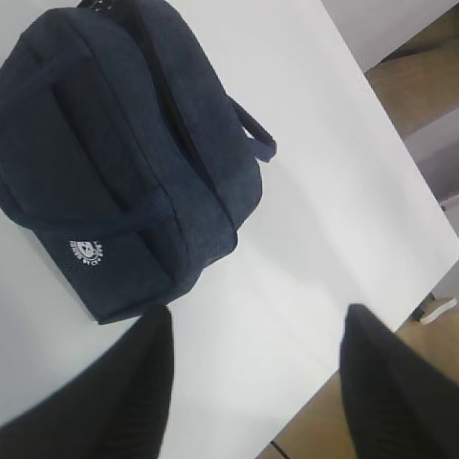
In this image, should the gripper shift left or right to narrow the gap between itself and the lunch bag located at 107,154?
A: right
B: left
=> B
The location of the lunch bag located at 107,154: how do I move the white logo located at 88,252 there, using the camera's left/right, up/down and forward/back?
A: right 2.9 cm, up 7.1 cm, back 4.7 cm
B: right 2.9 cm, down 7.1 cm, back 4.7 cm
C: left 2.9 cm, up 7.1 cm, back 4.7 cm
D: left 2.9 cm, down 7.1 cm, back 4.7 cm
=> A
